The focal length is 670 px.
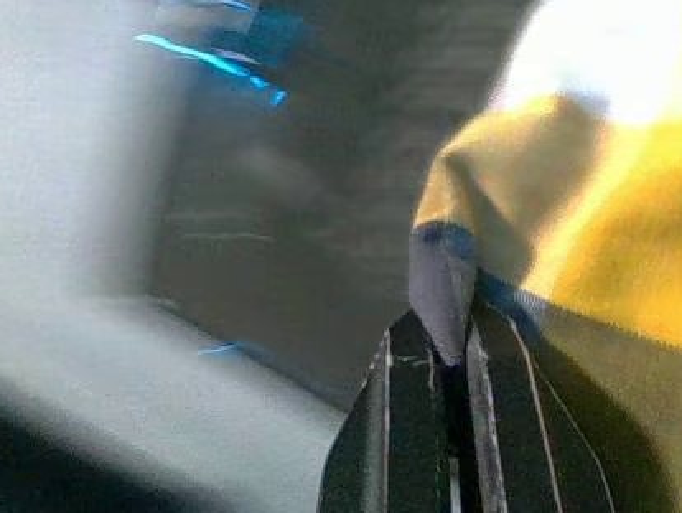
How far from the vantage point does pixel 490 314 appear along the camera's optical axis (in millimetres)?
93

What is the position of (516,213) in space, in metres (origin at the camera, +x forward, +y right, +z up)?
(0.107, 0.028, 0.007)

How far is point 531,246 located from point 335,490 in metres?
0.049

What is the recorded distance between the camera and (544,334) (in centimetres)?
10.0

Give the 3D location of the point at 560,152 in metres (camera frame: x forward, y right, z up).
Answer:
(0.117, 0.039, 0.018)

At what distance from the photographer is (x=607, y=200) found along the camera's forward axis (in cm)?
10.3

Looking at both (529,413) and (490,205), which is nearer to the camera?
(529,413)

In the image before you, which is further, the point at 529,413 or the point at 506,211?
the point at 506,211

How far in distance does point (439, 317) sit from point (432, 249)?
1.4 centimetres

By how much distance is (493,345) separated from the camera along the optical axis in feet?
0.285

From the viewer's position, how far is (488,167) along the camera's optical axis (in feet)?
0.364

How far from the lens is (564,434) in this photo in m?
0.077

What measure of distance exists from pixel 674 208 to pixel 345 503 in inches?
2.50

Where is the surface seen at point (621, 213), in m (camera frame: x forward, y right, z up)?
(0.098, 0.042, 0.006)

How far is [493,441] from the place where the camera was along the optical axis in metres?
0.076

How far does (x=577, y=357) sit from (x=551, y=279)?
0.039 ft

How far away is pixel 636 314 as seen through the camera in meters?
0.095

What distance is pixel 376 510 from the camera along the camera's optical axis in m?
0.073
